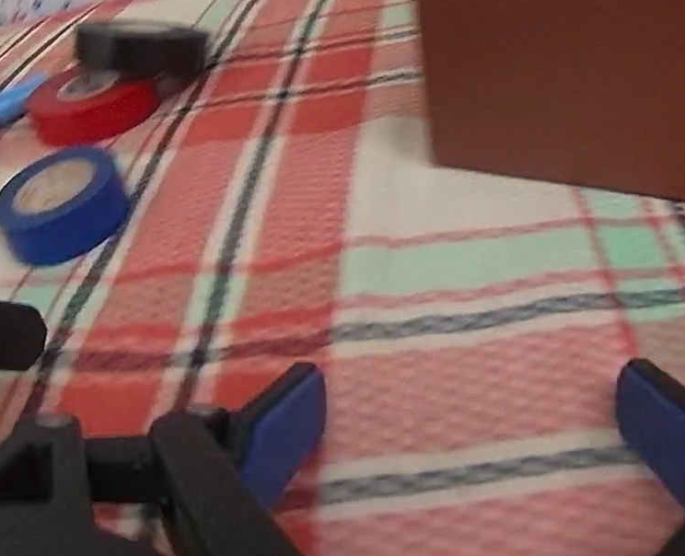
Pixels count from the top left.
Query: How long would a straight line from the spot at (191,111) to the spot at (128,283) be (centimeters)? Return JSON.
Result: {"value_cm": 12}
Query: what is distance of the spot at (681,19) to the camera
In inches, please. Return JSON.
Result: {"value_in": 6}
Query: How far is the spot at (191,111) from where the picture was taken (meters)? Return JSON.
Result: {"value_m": 0.32}
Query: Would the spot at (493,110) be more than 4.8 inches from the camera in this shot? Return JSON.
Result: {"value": true}
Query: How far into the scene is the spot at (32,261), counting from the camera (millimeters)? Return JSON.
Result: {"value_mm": 239}
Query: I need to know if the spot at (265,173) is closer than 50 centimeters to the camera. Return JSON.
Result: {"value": true}
